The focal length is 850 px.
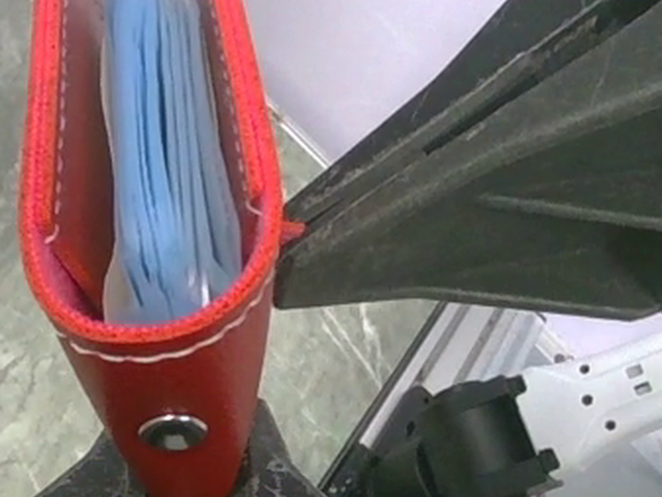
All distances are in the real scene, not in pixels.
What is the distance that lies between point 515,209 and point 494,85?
21 millimetres

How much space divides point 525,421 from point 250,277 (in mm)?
455

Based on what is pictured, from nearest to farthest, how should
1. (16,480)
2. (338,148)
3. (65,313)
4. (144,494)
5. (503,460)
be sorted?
(65,313) < (144,494) < (16,480) < (503,460) < (338,148)

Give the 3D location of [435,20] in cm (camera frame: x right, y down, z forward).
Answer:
(8.4, -18.7, 72.7)

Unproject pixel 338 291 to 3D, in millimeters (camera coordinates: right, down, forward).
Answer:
(1, 8, 146)

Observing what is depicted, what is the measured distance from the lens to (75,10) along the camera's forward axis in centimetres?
10.2

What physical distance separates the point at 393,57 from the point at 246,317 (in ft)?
2.312

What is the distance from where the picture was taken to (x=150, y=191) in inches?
3.61

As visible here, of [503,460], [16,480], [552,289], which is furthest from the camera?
[503,460]

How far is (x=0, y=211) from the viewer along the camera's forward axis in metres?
0.556

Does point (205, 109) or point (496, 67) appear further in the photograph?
point (496, 67)

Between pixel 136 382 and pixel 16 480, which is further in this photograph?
pixel 16 480

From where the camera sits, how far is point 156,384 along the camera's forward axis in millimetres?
78

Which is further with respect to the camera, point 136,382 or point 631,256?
point 631,256

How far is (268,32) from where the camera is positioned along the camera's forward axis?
802mm

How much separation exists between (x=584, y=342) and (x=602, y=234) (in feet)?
2.235

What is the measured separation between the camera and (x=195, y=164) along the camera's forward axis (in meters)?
0.094

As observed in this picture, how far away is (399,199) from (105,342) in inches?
2.82

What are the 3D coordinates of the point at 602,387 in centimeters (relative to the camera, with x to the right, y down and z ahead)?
(15.2, 7.9, 49.0)

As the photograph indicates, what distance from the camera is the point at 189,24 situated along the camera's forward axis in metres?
0.107

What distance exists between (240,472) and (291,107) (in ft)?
2.463

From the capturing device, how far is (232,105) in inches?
3.64

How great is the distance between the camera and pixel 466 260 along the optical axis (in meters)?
0.153
